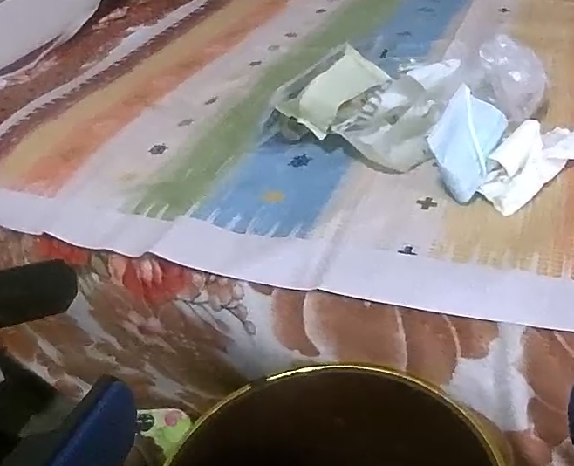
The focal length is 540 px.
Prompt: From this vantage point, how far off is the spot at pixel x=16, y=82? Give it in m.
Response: Approximately 0.979 m.

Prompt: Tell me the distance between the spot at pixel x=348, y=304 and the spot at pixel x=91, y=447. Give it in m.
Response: Estimated: 0.304 m.

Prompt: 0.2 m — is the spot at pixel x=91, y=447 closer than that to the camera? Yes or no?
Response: Yes

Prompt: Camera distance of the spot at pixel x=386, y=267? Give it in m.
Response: 0.388 m from the camera.

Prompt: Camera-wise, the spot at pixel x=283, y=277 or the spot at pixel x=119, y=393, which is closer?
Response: The spot at pixel x=119, y=393 is nearer the lens.

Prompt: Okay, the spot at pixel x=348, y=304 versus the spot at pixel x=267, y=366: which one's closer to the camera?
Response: The spot at pixel x=348, y=304 is closest.

